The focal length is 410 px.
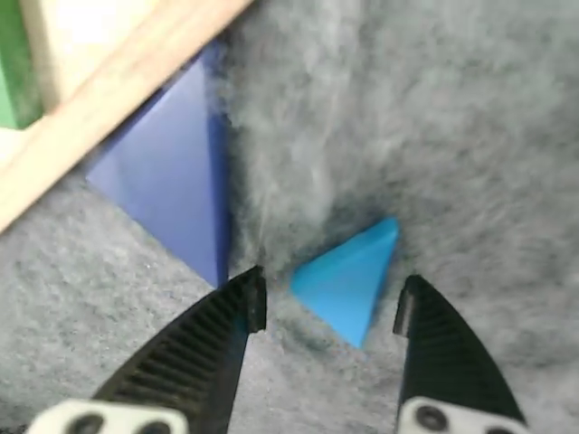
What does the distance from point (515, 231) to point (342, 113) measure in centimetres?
5.3

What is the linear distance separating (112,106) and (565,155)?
0.098m

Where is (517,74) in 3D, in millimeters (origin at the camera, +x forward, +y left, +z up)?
(80, -43, 28)

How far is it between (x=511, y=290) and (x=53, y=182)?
12.3 centimetres

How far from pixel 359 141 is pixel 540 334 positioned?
0.082 meters

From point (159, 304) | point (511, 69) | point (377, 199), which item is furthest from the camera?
point (159, 304)

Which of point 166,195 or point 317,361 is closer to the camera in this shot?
point 166,195

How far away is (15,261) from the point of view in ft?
0.435

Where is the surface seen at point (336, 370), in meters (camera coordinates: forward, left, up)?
(0.145, -0.014, -0.054)

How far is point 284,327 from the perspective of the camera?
0.442 feet

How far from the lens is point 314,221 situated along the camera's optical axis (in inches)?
4.22

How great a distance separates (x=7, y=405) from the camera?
198 millimetres

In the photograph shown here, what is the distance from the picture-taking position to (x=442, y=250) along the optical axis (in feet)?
0.353

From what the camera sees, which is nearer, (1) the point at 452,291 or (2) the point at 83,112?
(2) the point at 83,112

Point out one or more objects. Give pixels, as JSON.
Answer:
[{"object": "small blue triangle", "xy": [348, 281]}]

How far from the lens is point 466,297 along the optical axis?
116 mm

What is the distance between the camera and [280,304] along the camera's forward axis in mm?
128

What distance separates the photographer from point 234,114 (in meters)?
0.092
